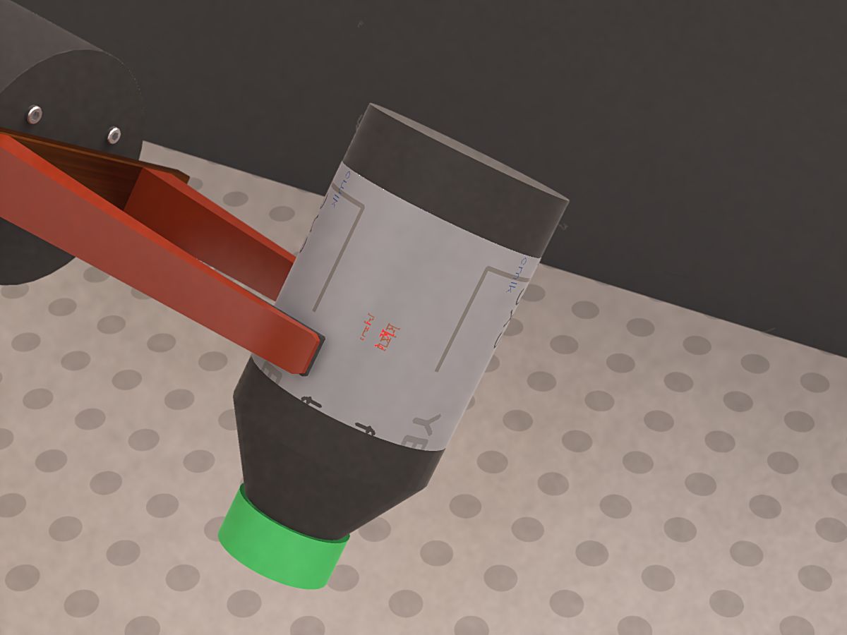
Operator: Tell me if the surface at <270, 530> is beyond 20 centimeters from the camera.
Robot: Yep
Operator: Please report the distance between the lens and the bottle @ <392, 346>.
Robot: 32.2 centimeters
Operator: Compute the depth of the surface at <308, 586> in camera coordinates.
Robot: 34.7 centimeters
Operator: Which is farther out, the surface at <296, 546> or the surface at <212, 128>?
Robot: The surface at <212, 128>
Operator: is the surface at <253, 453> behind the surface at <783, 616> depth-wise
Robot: Nope
